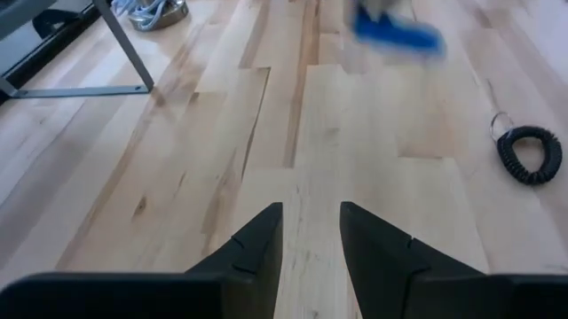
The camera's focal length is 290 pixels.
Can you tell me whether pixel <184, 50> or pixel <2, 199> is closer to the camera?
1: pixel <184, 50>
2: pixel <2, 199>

2

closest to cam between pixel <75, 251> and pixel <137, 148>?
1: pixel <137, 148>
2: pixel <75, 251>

2

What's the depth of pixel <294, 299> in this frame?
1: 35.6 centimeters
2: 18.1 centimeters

2

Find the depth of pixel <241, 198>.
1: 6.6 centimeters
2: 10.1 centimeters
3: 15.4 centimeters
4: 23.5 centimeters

4

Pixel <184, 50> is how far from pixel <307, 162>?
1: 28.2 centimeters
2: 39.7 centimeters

1

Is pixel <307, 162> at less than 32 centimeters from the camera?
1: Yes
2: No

1

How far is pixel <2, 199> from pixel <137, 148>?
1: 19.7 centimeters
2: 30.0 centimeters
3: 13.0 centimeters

3

